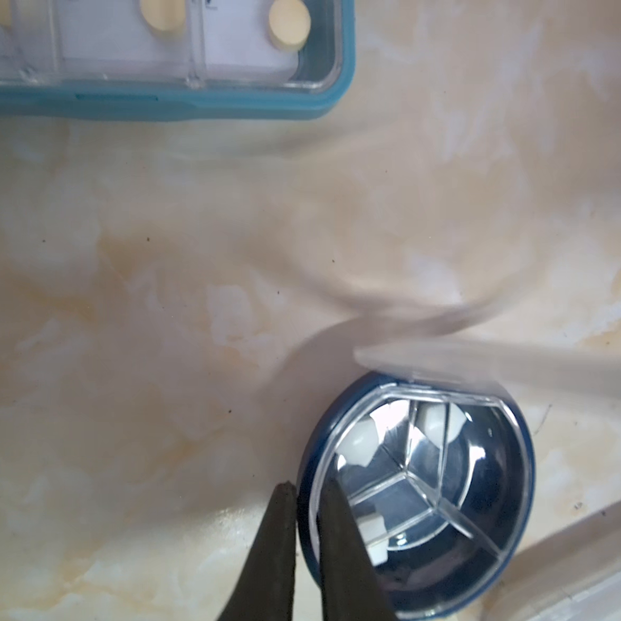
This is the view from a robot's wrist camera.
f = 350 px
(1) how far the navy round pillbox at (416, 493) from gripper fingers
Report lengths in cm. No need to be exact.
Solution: 4
